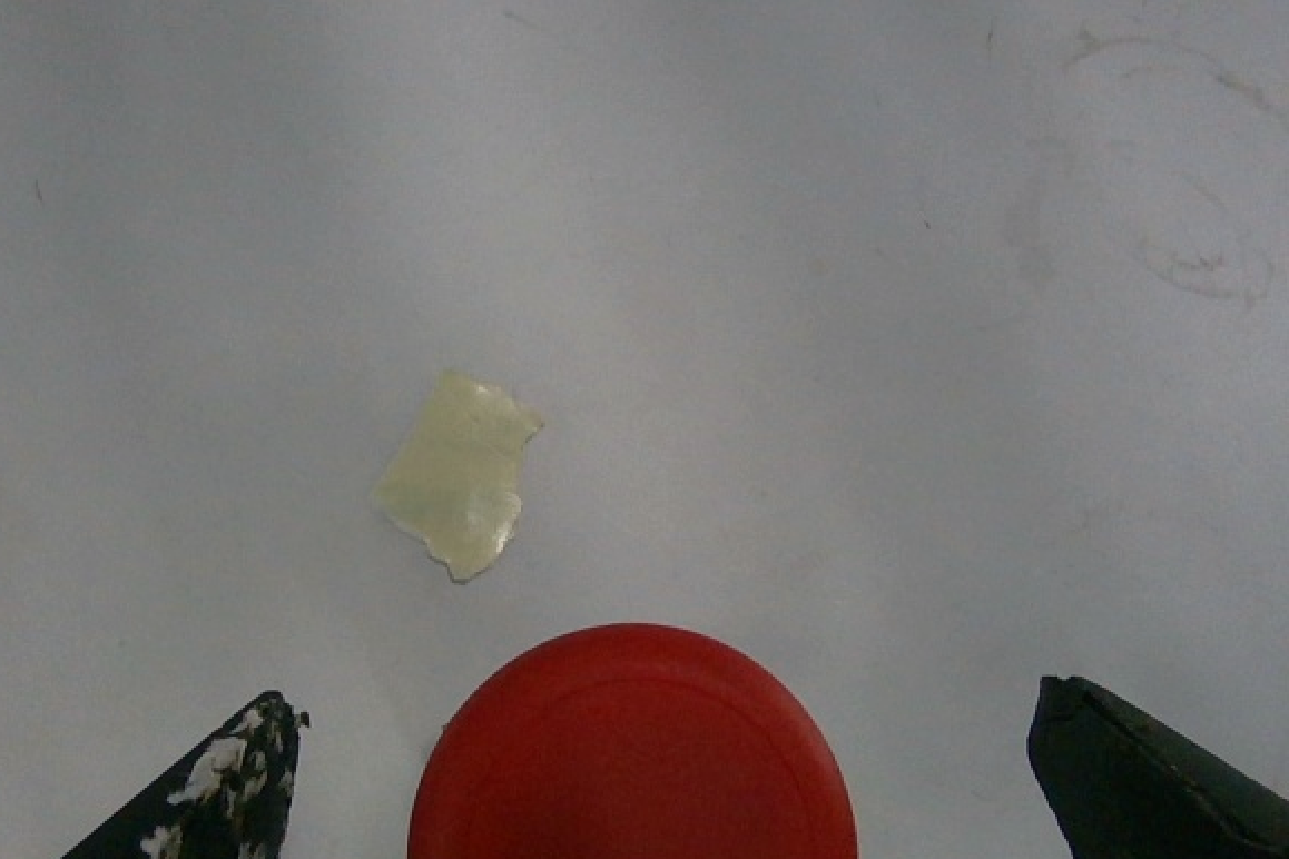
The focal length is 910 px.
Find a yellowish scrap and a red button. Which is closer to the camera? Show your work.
Yellowish scrap: at (459, 475), depth ≈ 15.1 cm
Red button: at (633, 833), depth ≈ 7.3 cm
Compare the depths: 7.3 < 15.1
Closer to the camera: red button
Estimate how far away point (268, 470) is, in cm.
14.8
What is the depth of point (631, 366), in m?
0.159
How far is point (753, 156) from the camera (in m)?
0.173
